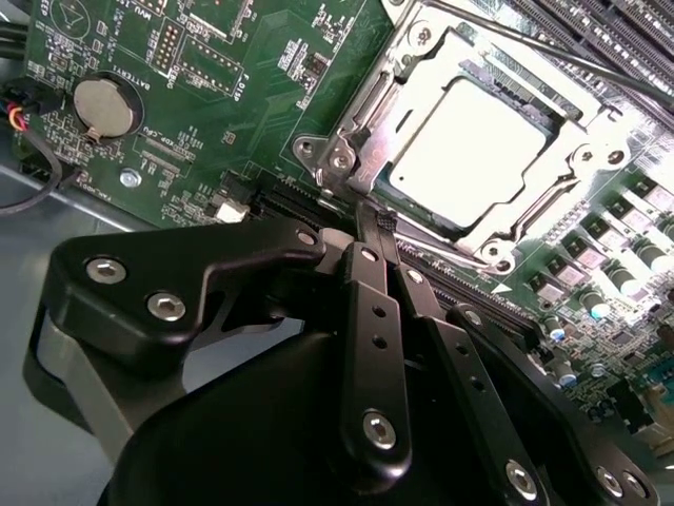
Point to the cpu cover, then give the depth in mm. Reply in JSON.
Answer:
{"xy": [416, 91], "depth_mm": 131}

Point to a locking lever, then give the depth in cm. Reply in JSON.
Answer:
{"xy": [527, 41], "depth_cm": 12.6}

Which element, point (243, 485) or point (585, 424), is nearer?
point (243, 485)

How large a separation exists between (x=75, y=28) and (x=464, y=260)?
0.161 m

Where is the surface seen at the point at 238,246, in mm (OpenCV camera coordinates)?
(-22, -1, 95)

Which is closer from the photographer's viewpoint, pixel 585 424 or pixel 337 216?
pixel 585 424

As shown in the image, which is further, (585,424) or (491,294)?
(491,294)

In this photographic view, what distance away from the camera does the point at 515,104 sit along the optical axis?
135mm

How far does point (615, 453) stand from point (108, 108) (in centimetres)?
17.2

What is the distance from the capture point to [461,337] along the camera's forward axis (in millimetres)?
99

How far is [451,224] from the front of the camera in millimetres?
159

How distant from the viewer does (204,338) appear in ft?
0.304

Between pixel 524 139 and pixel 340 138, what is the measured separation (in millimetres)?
61

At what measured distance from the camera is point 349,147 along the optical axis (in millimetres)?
143

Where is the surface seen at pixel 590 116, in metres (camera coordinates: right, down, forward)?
(0.085, -0.045, 0.138)

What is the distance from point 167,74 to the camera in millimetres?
139

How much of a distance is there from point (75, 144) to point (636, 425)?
10.61 inches

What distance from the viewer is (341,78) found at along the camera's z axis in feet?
0.449

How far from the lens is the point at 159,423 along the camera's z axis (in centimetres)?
5.8
